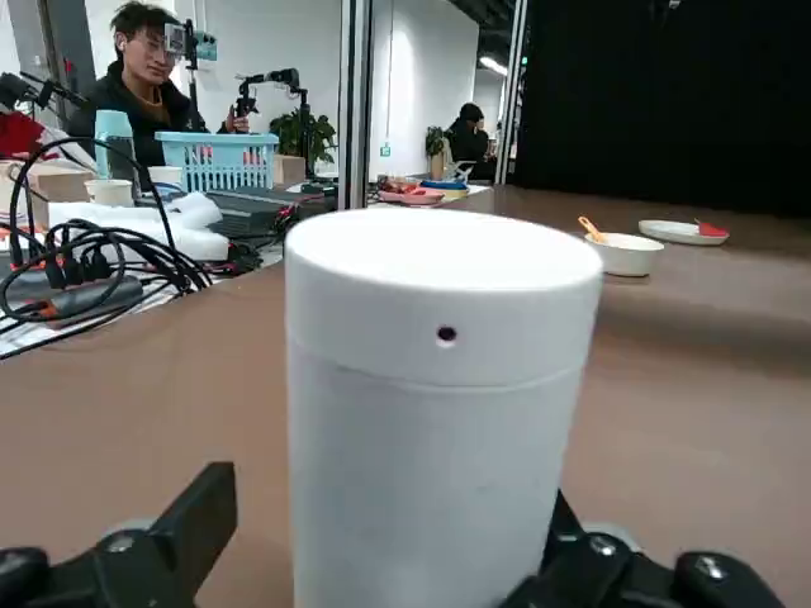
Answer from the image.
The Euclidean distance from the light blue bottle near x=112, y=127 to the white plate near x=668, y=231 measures 46.9 inches.
